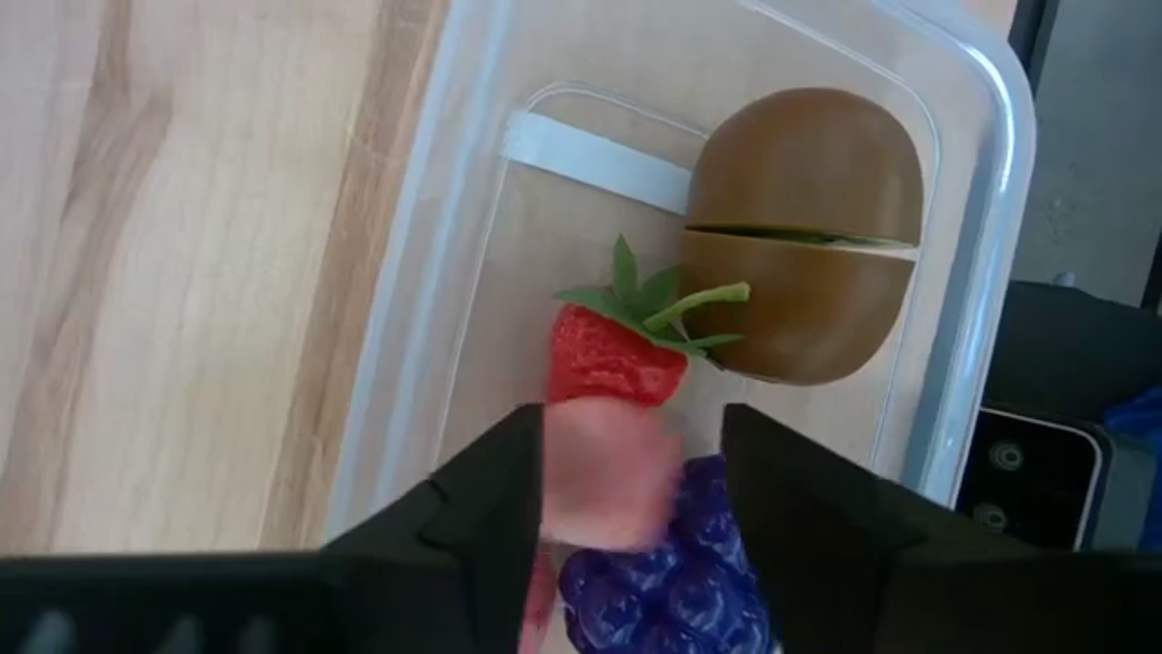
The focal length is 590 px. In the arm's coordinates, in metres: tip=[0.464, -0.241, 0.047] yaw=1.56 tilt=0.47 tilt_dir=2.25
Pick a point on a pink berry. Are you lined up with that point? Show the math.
Pink berry: pixel (607, 476)
Where the gripper would land: (616, 423)
Gap right in the picture ~ -0.003 m
Gap up in the picture ~ -0.011 m
Picture right, in the arm's axes = (cos(yaw), sin(yaw)) = (cos(1.56), sin(1.56)) = (0.011, 1.000)
Picture up, in the arm's axes = (-sin(yaw), cos(yaw)) = (-1.000, 0.011)
Move = gap right * picture right + gap up * picture up = -0.003 * (0.011, 1.000) + (-0.011) * (-1.000, 0.011) = (0.011, -0.003) m
New position = tip + move = (0.464, -0.241) + (0.011, -0.003) = (0.475, -0.244) m
Distance to move = sqrt(0.011**2 + (-0.003)**2) = 0.011 m
Lined up (within 0.02 m)? 0.011 < 0.02, so yes
